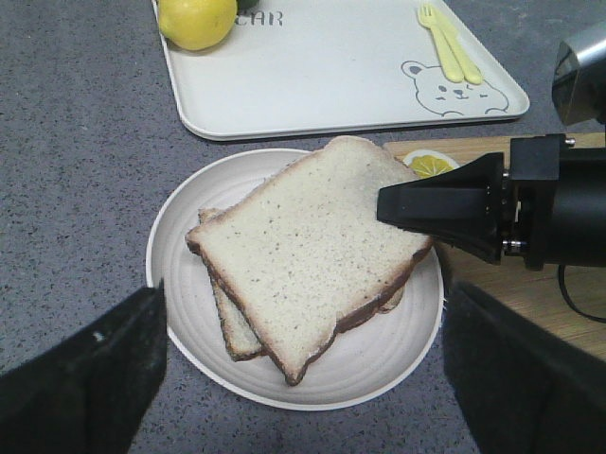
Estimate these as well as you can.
Let me know the depth of pixel <440, 235>. Reply in plain English.
Pixel <440, 235> sits 28.0 cm from the camera.
Of pixel <488, 224> and pixel <219, 75>, which lies nearer to the camera? Reply in plain English.
Of pixel <488, 224> and pixel <219, 75>, nearest the camera position is pixel <488, 224>.
Could you tell me how far apart pixel <219, 75> and pixel <122, 243> really are? Reply in plain English.
Going straight from pixel <219, 75> to pixel <122, 243> covers 20.5 cm.
Kindly provide the distance between pixel <418, 216> and pixel <488, 224>. Reply in plain English.
Straight-line distance, pixel <418, 216> to pixel <488, 224>: 4.2 cm.
